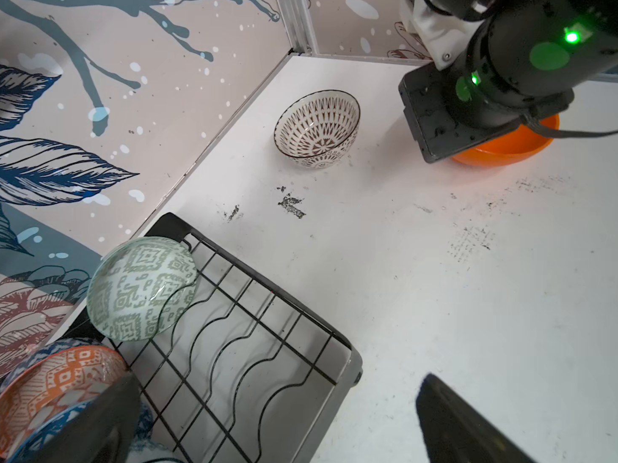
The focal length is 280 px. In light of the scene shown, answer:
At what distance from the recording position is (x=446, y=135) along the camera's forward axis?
22.7 centimetres

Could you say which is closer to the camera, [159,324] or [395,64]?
[159,324]

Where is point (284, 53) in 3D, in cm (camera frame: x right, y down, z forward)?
(-5.7, -36.6, 61.7)

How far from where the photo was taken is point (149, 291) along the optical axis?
35.0cm

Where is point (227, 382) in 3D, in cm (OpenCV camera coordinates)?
(-8.8, 14.9, 29.6)

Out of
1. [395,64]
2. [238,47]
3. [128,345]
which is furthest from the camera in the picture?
[238,47]

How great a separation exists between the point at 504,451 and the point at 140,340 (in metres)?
0.350

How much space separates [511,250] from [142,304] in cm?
41.0

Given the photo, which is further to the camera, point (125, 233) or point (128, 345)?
point (125, 233)

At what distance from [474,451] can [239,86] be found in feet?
2.003

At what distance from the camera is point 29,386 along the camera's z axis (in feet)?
0.757

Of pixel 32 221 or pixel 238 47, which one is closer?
pixel 32 221

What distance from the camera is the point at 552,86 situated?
0.157m

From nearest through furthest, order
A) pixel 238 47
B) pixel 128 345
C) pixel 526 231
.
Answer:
pixel 526 231 < pixel 128 345 < pixel 238 47

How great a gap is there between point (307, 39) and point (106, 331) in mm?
626

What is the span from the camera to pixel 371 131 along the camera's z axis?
418mm

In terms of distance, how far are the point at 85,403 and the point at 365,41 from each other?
65.2 cm

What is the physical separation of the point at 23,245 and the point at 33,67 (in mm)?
231

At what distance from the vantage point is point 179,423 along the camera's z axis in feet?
0.906

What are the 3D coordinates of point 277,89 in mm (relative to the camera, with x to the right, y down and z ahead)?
(-63, -253, 536)

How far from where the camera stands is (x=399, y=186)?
0.362m

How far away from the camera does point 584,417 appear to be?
230mm

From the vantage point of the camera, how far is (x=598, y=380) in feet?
0.780
